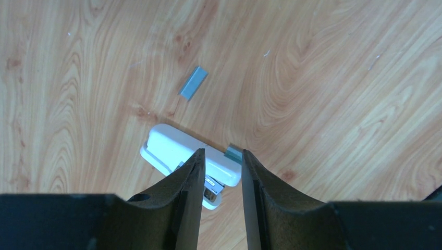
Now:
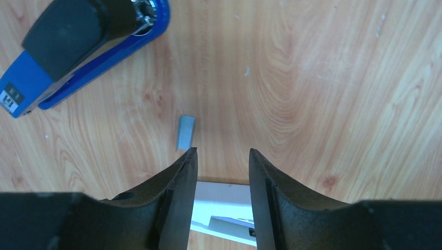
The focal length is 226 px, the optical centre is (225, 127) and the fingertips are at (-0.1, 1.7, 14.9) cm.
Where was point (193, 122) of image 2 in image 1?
[204, 77]
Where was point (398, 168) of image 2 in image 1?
[344, 184]
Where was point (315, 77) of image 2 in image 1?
[314, 81]
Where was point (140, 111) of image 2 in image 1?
[165, 47]
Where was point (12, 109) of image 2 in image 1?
out of view
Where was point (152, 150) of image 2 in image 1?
[157, 86]
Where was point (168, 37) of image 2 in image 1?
out of view
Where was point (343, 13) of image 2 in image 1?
[352, 41]
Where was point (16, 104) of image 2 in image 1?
out of view
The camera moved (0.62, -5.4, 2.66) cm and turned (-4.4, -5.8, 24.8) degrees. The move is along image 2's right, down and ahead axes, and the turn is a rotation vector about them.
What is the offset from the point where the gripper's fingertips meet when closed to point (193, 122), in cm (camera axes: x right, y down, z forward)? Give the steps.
Same point in image 1: (204, 77)
Lens distortion: small
Without the rotation = (204, 77) rotated by (4.4, 5.8, -24.8) degrees = (203, 68)
Shift in y = 68 - 122 = -54 px
Pixels from centre = 68 - 127 = -59 px
Depth = (focal length × move down - pixels from centre × move ahead) / shift = (226 × (-5.4) - (-59) × 2.66) / (-54) = (-1220.4 - (-156.94)) / (-54) = -1063.46 / (-54) = 19.7 cm
Right of the camera = (x - centre x) × depth / focal length = (193 - 225) × 19.7 / 226 = -2.8 cm
Down from the camera = (y - centre y) × depth / focal length = (122 - 127) × 19.7 / 226 = -0.4 cm
From the fingertips = (right, down, depth) - fingertips = (-2.8, -0.4, 19.7) - (-0.1, 1.7, 14.9) = (-2.7, -2.1, 4.8) cm
Would closing now pinch that exact spot? no
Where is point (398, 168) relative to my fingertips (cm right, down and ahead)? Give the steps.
Same point in image 1: (344, 184)
Lens distortion: small
Without the rotation = (344, 184) rotated by (4.4, 5.8, -24.8) degrees = (384, 106)
Shift in y = 106 - 168 = -62 px
Pixels from centre = 106 - 127 = -21 px
Depth = (focal length × move down - pixels from centre × move ahead) / shift = (226 × (-5.4) - (-21) × 2.66) / (-62) = (-1220.4 - (-55.86)) / (-62) = -1164.54 / (-62) = 18.8 cm
Right of the camera ≈ 14.7 cm
Down from the camera ≈ 3.5 cm
From the fingertips = (right, down, depth) - fingertips = (14.7, 3.5, 18.8) - (-0.1, 1.7, 14.9) = (14.8, 1.8, 3.9) cm
Would closing now pinch that exact spot? no
